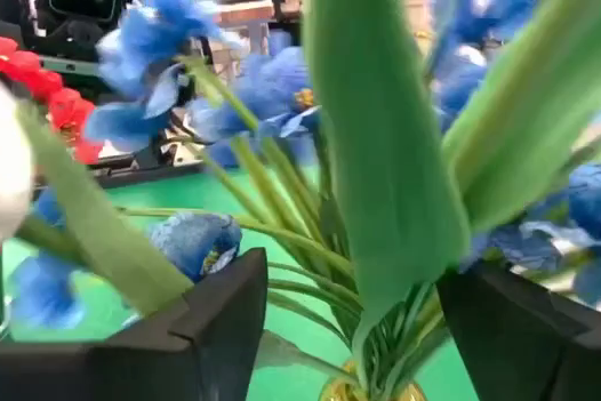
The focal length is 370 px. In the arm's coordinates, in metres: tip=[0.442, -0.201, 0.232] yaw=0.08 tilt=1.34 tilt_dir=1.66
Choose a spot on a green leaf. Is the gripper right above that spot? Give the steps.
Green leaf: pixel (387, 171)
Going straight down, the gripper lands at: (346, 266)
Error right in the image ≈ 0.008 m
Error up in the image ≈ -0.010 m (measured in the arm's xy plane; from this camera angle, the point appears above the landing spot)
Image right, in the arm's axes = (cos(yaw), sin(yaw)) = (cos(0.08), sin(0.08)) = (0.997, 0.080)
Image up, in the arm's axes = (-sin(yaw), cos(yaw)) = (-0.080, 0.997)
Move = error right * image right + error up * image up = 0.008 * (0.997, 0.080) + (-0.010) * (-0.080, 0.997) = (0.009, -0.009) m
Target = tip + move = (0.442, -0.201) + (0.009, -0.009) = (0.451, -0.210) m
Length of the move = sqrt(0.009^2 + (-0.009)^2) = 0.013 m
Lined up (within 0.02 m)? 0.013 < 0.02, so yes
